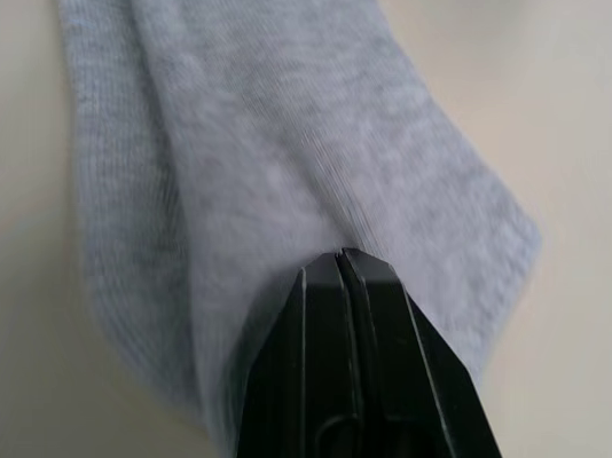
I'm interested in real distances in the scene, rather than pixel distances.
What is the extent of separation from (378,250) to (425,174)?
2.3cm

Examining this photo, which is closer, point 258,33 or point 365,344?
point 365,344

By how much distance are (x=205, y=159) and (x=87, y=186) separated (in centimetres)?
2.5

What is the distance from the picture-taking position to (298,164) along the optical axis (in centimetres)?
9.4

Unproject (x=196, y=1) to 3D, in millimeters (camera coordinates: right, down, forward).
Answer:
(-26, -54, 106)

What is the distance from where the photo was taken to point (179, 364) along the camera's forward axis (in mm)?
79

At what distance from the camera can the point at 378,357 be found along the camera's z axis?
6.1 cm

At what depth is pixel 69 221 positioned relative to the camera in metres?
0.089

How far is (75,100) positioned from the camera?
0.330ft

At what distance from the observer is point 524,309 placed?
10.0cm

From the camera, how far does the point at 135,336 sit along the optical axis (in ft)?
0.260

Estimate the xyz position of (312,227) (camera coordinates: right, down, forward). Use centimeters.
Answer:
(0.1, 0.0, 9.2)

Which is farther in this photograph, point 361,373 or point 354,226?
point 354,226

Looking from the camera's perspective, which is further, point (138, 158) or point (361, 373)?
point (138, 158)

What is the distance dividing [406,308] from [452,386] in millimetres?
13

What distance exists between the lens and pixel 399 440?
0.055 metres

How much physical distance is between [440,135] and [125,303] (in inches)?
3.13

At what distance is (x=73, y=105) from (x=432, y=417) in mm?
97

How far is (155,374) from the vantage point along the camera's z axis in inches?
3.07

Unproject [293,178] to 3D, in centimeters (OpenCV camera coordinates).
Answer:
(-0.2, -1.1, 9.3)

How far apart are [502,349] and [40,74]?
122mm
